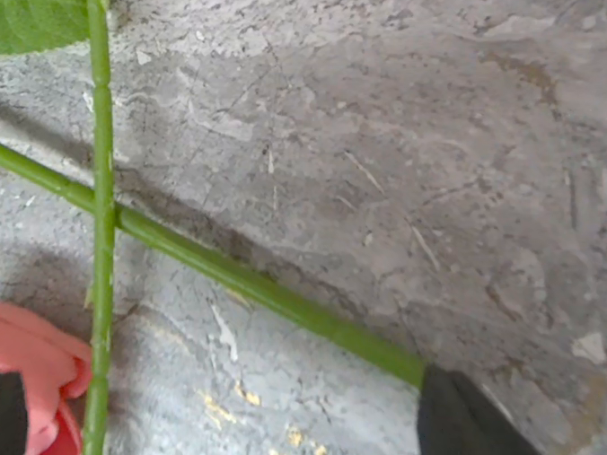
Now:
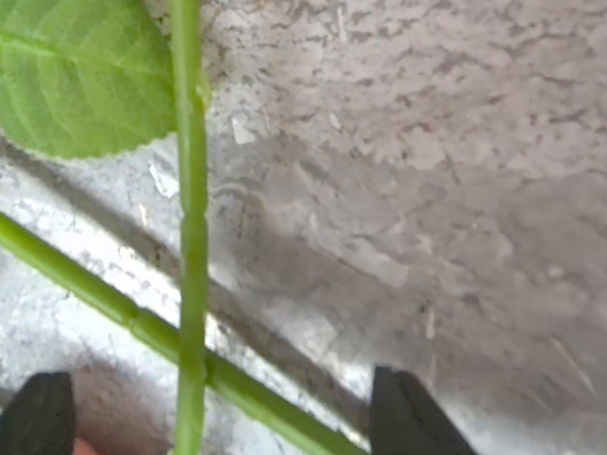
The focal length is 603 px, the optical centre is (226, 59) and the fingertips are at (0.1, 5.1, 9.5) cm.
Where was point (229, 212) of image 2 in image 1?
[136, 114]
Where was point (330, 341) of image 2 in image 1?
[207, 193]
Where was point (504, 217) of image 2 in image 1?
[306, 76]
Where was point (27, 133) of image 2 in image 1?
out of view
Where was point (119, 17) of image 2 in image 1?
out of view
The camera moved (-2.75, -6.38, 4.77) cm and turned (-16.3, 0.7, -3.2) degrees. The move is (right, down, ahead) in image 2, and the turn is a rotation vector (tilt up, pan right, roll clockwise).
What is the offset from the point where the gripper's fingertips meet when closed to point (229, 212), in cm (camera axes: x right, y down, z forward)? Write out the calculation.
In image 1: (136, 114)
Lens distortion: small
With the camera's turn undone = (136, 114) rotated by (16.3, -0.7, 3.2) degrees = (129, -65)
Parallax in y = -65 - 212 = -277 px
Pixels from centre = -65 - 59 = -124 px
Depth = (focal length * move down - pixels from centre * move ahead) / parallax = (603 * (-6.38) - (-124) * 4.77) / (-277) = (-3847.14 - (-591.48)) / (-277) = -3255.66 / (-277) = 11.8 cm
Right of the camera ~ 0.1 cm
Down from the camera ~ 2.8 cm
Offset = (right, down, depth) - fingertips = (0.1, 2.8, 11.8) - (0.1, 5.1, 9.5) = (0.0, -2.3, 2.3) cm
Between the fingers? no
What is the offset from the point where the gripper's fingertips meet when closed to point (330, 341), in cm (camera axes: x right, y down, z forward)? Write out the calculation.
In image 1: (207, 193)
Lens distortion: small
With the camera's turn undone = (207, 193) rotated by (16.3, -0.7, 3.2) degrees = (198, 18)
Parallax in y = 18 - 341 = -323 px
Pixels from centre = 18 - 59 = -41 px
Depth = (focal length * move down - pixels from centre * move ahead) / parallax = (603 * (-6.38) - (-41) * 4.77) / (-323) = (-3847.14 - (-195.57)) / (-323) = -3651.57 / (-323) = 11.3 cm
Right of the camera ~ 2.0 cm
Down from the camera ~ 4.9 cm
Offset = (right, down, depth) - fingertips = (2.0, 4.9, 11.3) - (0.1, 5.1, 9.5) = (1.9, -0.2, 1.8) cm
Between the fingers? no
